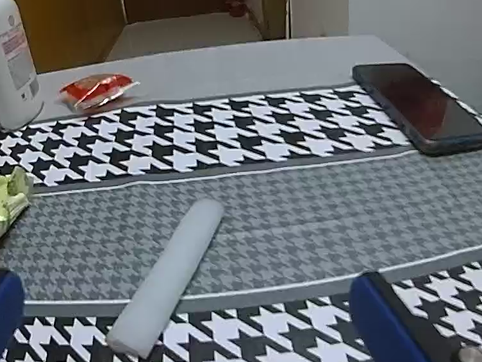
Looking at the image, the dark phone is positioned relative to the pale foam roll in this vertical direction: up.
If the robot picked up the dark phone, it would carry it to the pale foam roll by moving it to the left in the frame.
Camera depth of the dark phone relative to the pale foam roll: farther.
